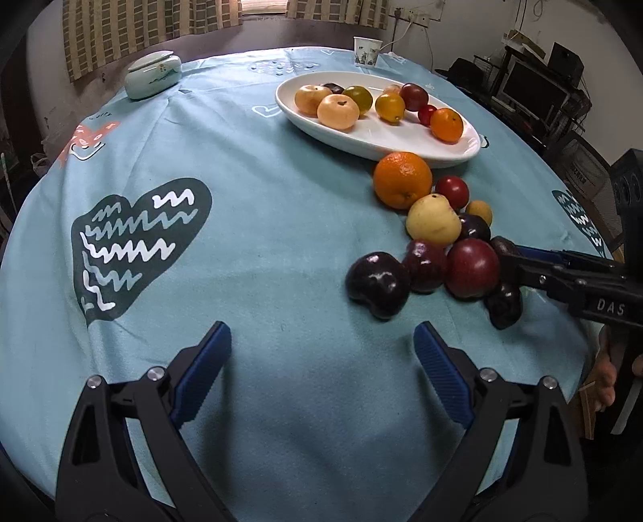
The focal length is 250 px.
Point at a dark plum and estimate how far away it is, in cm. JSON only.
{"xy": [377, 283], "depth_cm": 12.2}
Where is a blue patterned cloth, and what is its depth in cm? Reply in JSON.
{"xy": [200, 160], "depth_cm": 20.5}
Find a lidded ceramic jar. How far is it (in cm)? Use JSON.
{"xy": [152, 76], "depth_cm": 30.2}
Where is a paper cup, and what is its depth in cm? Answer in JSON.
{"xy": [367, 50], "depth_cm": 43.5}
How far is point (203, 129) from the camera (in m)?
0.24
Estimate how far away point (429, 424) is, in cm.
9.6
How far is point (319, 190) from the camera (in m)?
0.19
